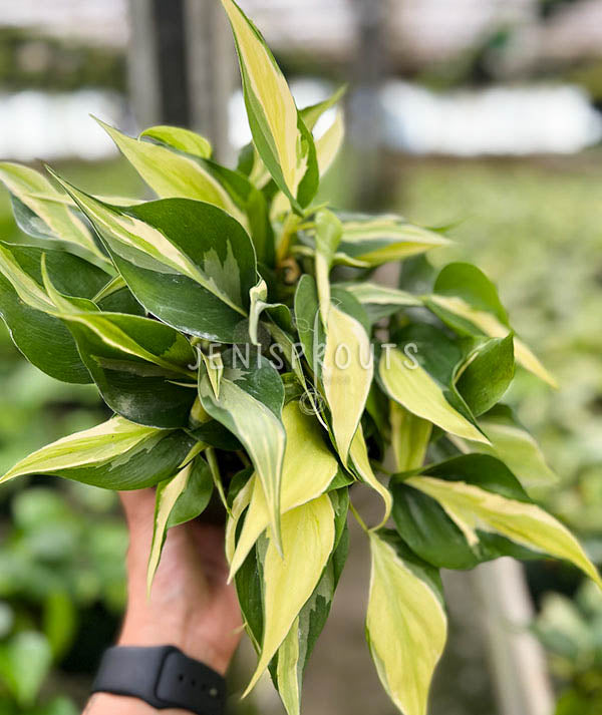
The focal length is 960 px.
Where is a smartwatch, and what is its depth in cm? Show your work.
Position in the image: (162, 679)
Edge pixels: (100, 665), (225, 694)
Size in pixels = sqrt((225 - 100)^2 + (694 - 665)^2) = 128 px
Physical size: about 6.3 cm
Depth = focal length * physical size / size in pixels = 960 * 6.3 / 128 = 47.2 cm
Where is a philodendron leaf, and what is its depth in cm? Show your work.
Position in the image: (478, 516)
Edge pixels: (393, 494), (594, 567)
Size in pixels = sqrt((594 - 393)^2 + (567 - 494)^2) = 214 px
Physical size: about 9.4 cm
Depth = focal length * physical size / size in pixels = 960 * 9.4 / 214 = 42.2 cm
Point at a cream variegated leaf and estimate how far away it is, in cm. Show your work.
Position in the image: (293, 573)
Edge pixels: (247, 693), (323, 494)
Size in pixels = sqrt((323 - 247)^2 + (693 - 494)^2) = 213 px
Physical size: about 7.9 cm
Depth = focal length * physical size / size in pixels = 960 * 7.9 / 213 = 35.6 cm
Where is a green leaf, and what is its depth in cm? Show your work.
Position in the image: (310, 616)
Edge pixels: (286, 710), (346, 489)
Size in pixels = sqrt((346 - 286)^2 + (710 - 489)^2) = 229 px
Physical size: about 8.8 cm
Depth = focal length * physical size / size in pixels = 960 * 8.8 / 229 = 36.9 cm
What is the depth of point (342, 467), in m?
0.377
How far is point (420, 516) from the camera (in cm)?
43.3
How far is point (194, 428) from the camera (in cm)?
38.6
